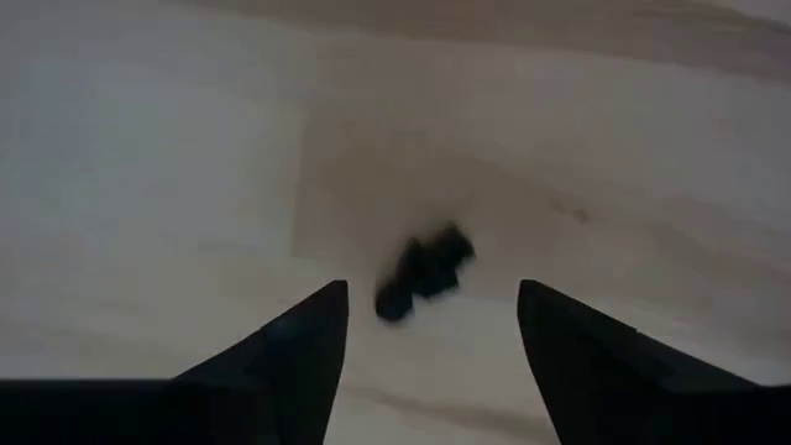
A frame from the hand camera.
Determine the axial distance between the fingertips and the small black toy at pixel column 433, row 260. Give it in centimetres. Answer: 1.7
